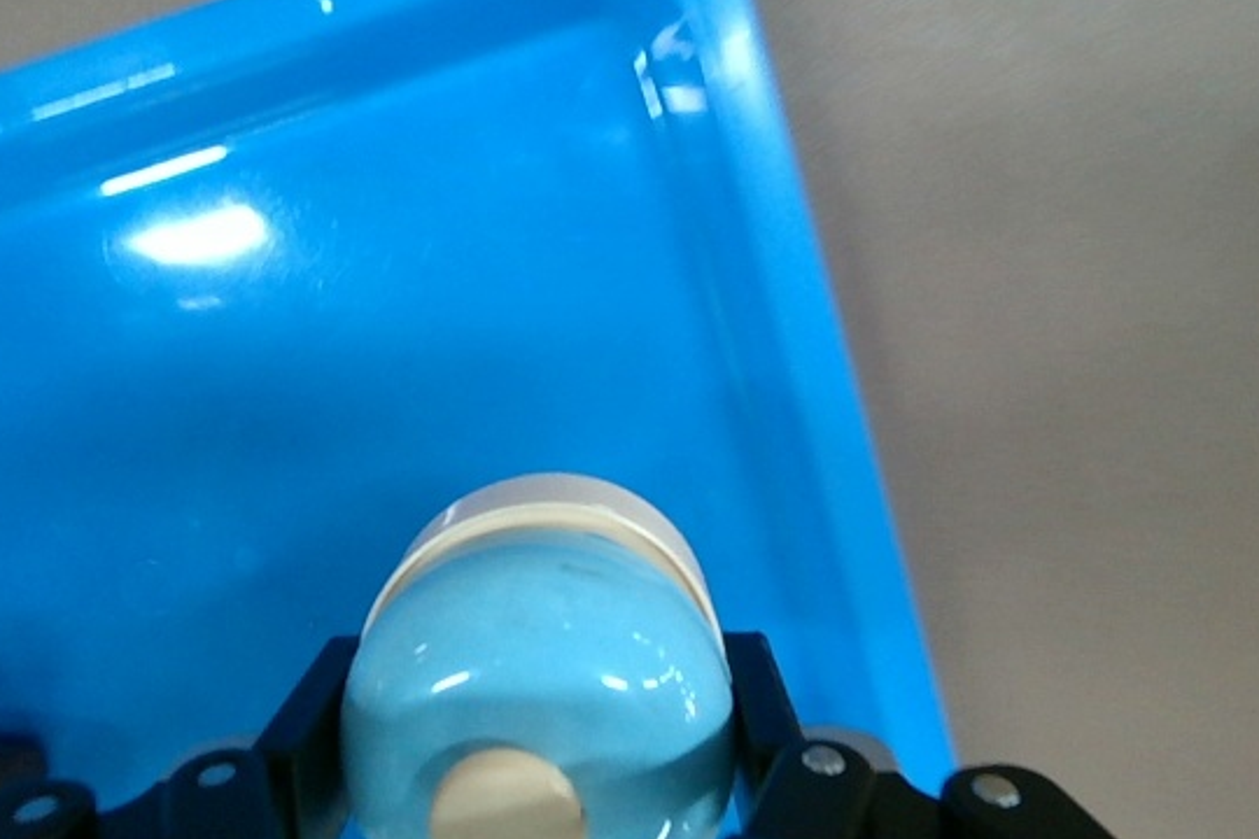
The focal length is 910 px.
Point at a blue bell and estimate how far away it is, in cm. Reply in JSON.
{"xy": [542, 728], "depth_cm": 11.4}
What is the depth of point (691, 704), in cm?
12.0
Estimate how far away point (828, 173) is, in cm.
23.1
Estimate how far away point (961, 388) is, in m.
0.239
